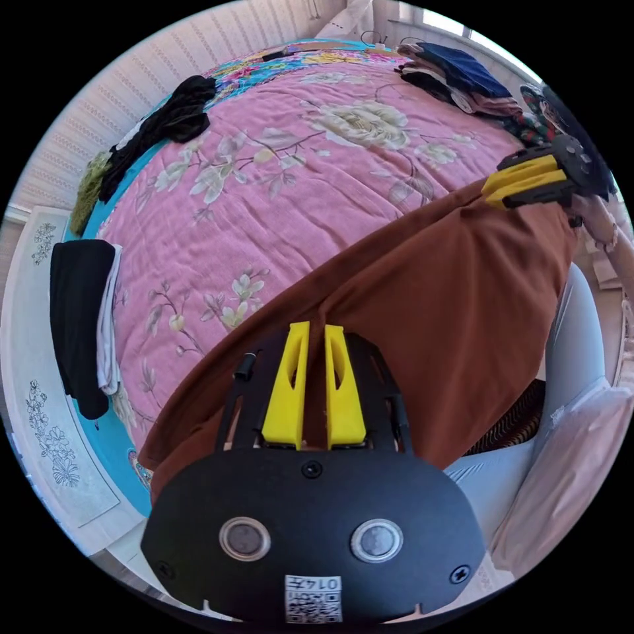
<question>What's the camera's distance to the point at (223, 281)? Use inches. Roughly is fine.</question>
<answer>about 9 in</answer>
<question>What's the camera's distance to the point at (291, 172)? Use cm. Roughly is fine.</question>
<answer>about 23 cm</answer>
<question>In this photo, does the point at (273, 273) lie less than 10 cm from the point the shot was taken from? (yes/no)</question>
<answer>no</answer>
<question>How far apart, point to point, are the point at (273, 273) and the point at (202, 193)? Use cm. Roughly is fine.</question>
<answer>about 23 cm</answer>
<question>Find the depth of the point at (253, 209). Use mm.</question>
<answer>about 232 mm</answer>
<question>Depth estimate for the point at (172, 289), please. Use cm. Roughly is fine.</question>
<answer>about 23 cm</answer>
